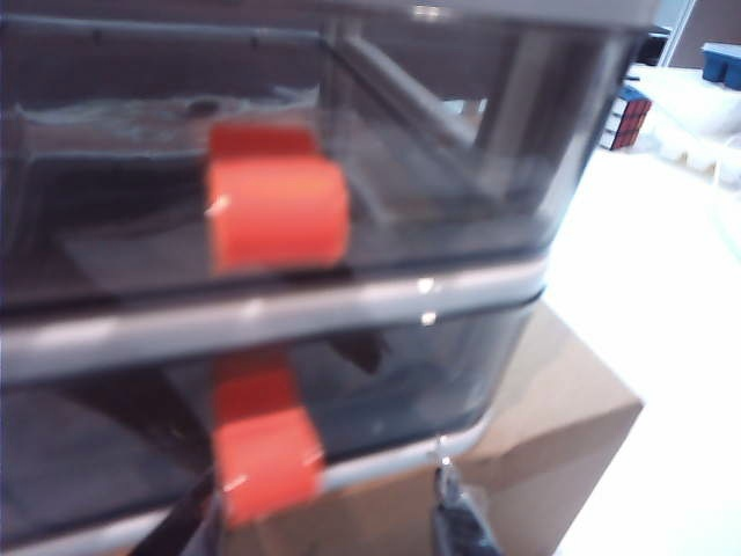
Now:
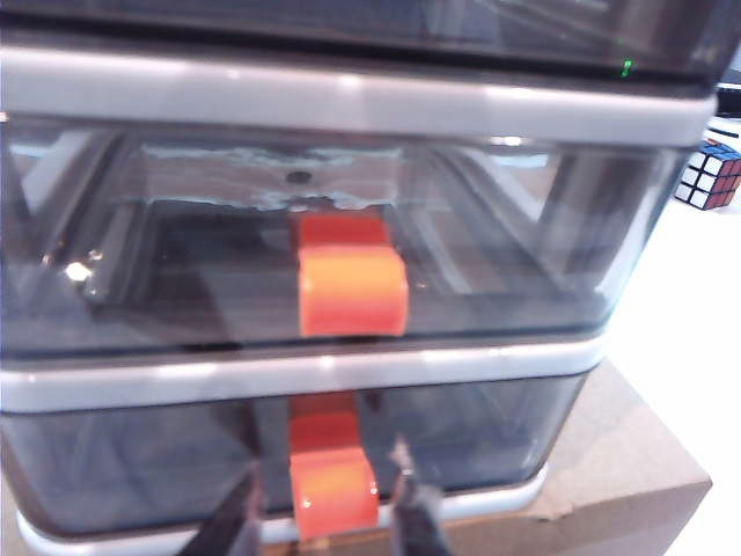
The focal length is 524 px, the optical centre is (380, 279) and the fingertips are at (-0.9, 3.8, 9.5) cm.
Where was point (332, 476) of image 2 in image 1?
[268, 446]
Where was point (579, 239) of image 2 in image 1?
[521, 148]
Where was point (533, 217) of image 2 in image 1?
[467, 137]
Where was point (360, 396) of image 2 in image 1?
[290, 352]
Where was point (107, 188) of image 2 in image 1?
out of view
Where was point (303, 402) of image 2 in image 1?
[227, 365]
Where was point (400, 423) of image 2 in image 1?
[336, 378]
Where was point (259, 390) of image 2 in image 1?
[171, 350]
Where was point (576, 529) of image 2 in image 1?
[521, 464]
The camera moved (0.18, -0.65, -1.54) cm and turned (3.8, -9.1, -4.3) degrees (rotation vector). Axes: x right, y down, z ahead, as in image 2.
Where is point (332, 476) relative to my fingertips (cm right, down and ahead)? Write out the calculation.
Same point in image 1: (268, 446)
Lens distortion: small
Without the rotation = (268, 446) rotated by (-3.8, 9.1, 4.3) degrees = (338, 475)
Shift in x = 338 - 332 = 6 px, too small to triangulate
Depth: about 11.1 cm
Right of the camera = (x - centre x) * depth / focal length = (332 - 380) * 11.1 / 524 = -1.0 cm
Down from the camera = (y - centre y) * depth / focal length = (476 - 279) * 11.1 / 524 = 4.2 cm
Offset = (right, down, depth) - fingertips = (-1.0, 4.2, 11.1) - (-0.9, 3.8, 9.5) = (-0.1, 0.4, 1.6) cm
Is that point where the fingertips would close? maybe
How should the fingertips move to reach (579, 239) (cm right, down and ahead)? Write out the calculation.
Same point in image 1: (521, 148)
Lens distortion: small
Without the rotation = (521, 148) rotated by (-3.8, 9.1, 4.3) degrees = (621, 192)
Shift in y = 192 - 239 = -47 px
Pixels from centre = 192 - 279 = -87 px
Depth = (focal length * move down - pixels from centre * move ahead) / shift = (524 * (-0.65) - (-87) * (-1.54)) / (-47) = (-340.6 - 133.98) / (-47) = -474.58 / (-47) = 10.1 cm
Right of the camera = (x - centre x) * depth / focal length = (579 - 380) * 10.1 / 524 = 3.8 cm
Down from the camera = (y - centre y) * depth / focal length = (239 - 279) * 10.1 / 524 = -0.8 cm
Offset = (right, down, depth) - fingertips = (3.8, -0.8, 10.1) - (-0.9, 3.8, 9.5) = (4.7, -4.6, 0.6) cm
Is that point where the fingertips would close? no
